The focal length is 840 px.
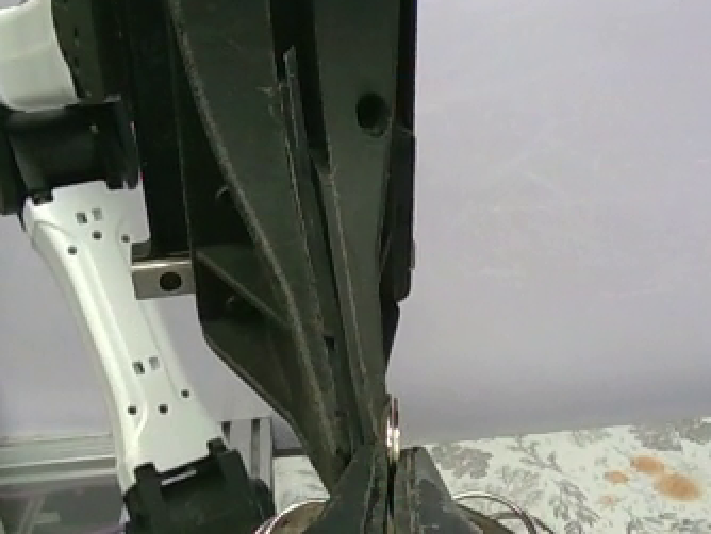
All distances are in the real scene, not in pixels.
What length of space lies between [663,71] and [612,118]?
61 millimetres

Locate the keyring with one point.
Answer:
(518,526)

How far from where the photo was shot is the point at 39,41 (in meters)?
0.423

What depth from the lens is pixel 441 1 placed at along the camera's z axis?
0.738 meters

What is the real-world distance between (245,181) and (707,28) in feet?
2.316

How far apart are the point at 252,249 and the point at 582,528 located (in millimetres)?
552

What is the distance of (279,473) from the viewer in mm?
765

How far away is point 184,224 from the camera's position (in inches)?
9.07

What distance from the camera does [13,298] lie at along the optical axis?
31.16 inches

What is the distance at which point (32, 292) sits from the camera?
79.0cm

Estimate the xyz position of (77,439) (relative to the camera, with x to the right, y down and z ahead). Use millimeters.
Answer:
(-277, 173, 832)

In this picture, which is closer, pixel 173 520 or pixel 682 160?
pixel 173 520

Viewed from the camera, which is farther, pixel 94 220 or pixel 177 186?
pixel 94 220

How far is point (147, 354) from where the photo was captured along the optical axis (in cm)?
52.2

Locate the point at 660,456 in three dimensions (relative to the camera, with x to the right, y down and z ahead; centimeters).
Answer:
(28.9, 17.9, 75.9)

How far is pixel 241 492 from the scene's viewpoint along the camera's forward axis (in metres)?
0.509

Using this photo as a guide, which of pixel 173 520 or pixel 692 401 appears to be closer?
pixel 173 520

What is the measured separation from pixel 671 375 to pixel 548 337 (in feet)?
0.504
